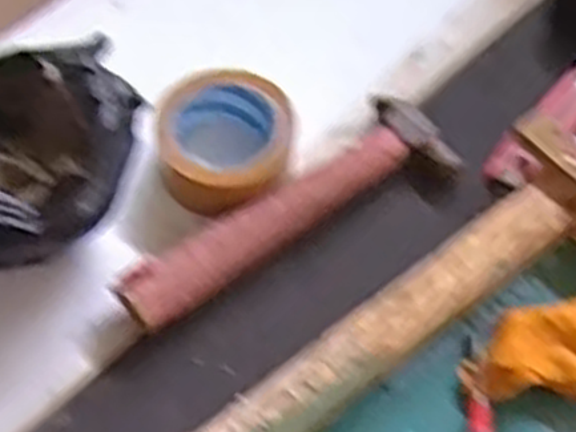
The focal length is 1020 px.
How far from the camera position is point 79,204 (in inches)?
23.74

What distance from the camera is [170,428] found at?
0.641 meters

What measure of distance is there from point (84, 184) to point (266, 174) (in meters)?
0.139

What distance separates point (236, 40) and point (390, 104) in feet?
0.534

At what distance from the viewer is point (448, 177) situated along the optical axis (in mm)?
722

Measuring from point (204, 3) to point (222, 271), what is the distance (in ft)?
0.863

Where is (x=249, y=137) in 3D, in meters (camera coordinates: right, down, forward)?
(-0.029, -0.057, 0.746)

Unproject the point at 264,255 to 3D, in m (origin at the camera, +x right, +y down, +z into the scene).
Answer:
(-0.016, 0.027, 0.679)

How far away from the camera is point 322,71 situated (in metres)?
0.852

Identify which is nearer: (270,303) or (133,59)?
(270,303)

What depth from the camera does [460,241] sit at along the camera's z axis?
2.218 ft

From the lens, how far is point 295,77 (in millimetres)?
848

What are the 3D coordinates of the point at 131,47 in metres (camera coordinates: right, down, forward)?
(-0.123, -0.132, 0.795)

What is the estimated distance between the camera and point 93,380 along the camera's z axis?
2.123ft

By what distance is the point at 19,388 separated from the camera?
64.6 centimetres

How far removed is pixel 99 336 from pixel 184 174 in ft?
0.396

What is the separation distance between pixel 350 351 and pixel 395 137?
0.173 m

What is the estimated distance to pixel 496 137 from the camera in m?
0.744

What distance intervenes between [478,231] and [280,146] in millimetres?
145

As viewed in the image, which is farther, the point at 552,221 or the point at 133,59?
the point at 133,59
